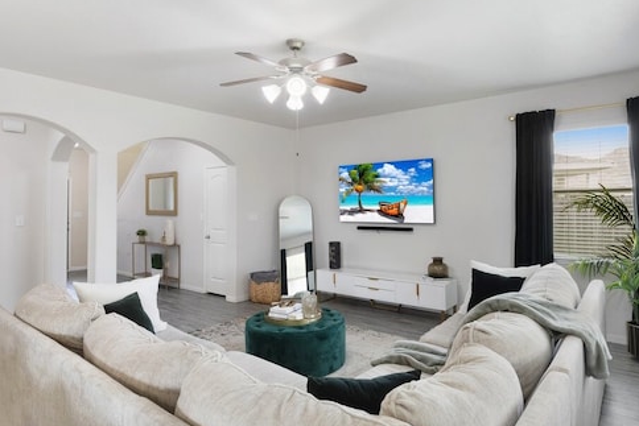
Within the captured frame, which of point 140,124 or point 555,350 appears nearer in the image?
point 555,350

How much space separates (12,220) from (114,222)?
1.55 meters

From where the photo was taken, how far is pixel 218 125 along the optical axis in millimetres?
5422

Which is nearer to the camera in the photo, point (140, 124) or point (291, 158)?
point (140, 124)

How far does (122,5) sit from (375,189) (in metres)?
3.72

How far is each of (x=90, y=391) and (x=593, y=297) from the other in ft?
9.03

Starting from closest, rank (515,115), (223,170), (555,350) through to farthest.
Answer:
(555,350), (515,115), (223,170)

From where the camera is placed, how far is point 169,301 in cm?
588

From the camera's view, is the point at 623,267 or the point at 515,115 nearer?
the point at 623,267

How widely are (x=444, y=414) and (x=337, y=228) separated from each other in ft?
16.6

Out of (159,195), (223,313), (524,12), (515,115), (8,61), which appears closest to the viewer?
(524,12)

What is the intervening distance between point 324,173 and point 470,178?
2216 millimetres

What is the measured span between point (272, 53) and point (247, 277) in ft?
11.3

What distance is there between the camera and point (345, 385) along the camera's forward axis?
1.32 meters

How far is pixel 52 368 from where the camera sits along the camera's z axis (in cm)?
166

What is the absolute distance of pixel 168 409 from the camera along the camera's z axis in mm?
1340

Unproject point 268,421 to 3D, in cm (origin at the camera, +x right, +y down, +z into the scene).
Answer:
(-12, 51, 101)

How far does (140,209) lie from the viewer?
304 inches

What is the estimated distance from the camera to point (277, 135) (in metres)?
6.29

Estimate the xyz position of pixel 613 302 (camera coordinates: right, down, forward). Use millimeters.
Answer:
(2885, 880, 3958)

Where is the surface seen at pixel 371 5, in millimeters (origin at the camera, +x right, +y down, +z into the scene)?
(326, -1291, 2534)

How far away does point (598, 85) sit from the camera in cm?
397

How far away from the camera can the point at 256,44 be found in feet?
10.3
